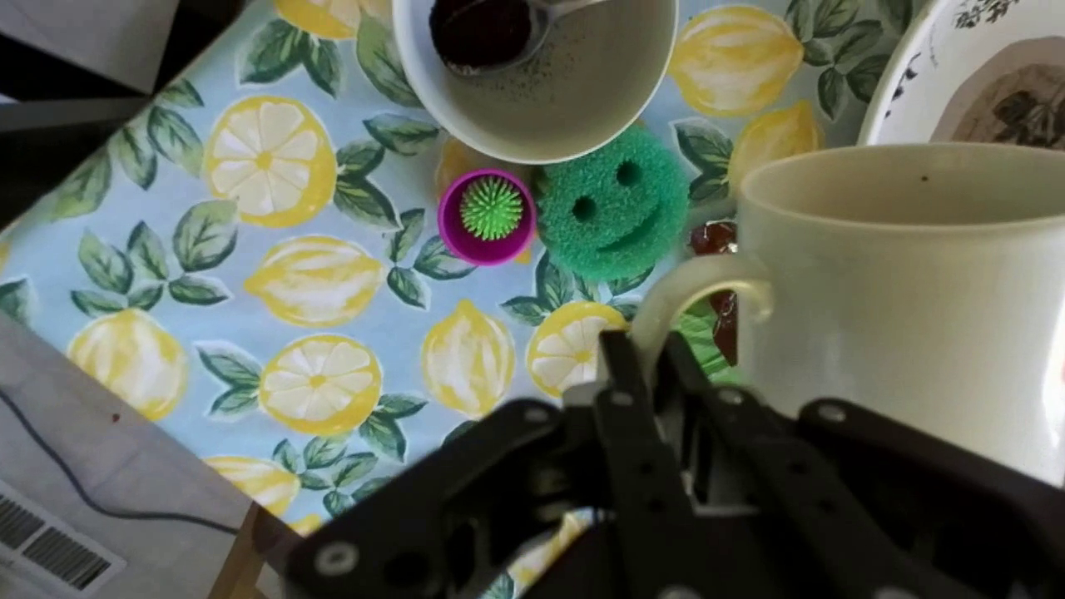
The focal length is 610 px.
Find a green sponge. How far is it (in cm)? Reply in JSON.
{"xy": [611, 194], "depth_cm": 37.5}
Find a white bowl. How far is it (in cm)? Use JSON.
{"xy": [534, 115], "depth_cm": 36.4}
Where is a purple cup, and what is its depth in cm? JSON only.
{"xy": [482, 252], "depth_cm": 38.0}
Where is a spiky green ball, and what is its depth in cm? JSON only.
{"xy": [489, 209], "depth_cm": 36.8}
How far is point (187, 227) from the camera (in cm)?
37.5
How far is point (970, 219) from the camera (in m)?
0.174
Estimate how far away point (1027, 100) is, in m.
0.447
